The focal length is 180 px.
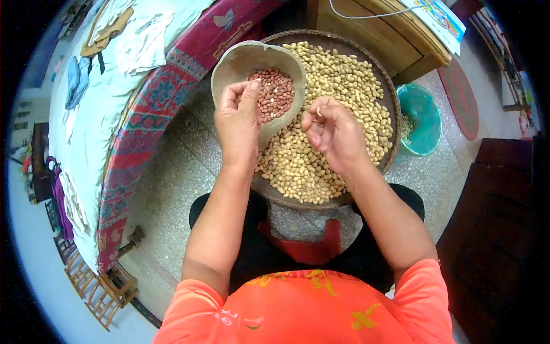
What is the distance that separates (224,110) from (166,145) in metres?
0.747

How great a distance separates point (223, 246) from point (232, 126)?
187mm

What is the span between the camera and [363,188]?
0.239 m

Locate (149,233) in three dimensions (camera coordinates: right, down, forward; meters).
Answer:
(-0.799, 0.368, 0.844)

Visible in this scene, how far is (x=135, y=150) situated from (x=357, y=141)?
57.0cm

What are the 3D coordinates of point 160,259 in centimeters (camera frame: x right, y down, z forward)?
(-75.8, 54.9, 86.9)

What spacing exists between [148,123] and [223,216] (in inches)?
14.80

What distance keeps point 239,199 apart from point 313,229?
57.7 cm

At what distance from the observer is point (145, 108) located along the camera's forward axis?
0.331 metres

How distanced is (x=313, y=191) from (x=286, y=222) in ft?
1.244

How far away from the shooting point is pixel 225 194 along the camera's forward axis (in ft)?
0.823

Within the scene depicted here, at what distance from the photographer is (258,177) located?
46.5cm

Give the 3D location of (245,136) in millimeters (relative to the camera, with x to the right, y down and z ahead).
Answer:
(-43, -54, 236)

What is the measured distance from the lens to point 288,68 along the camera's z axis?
37.3 centimetres

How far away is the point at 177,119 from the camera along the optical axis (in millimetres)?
769

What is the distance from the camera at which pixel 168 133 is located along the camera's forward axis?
77.9cm

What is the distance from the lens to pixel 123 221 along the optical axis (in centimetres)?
52.7

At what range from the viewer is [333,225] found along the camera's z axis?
708mm
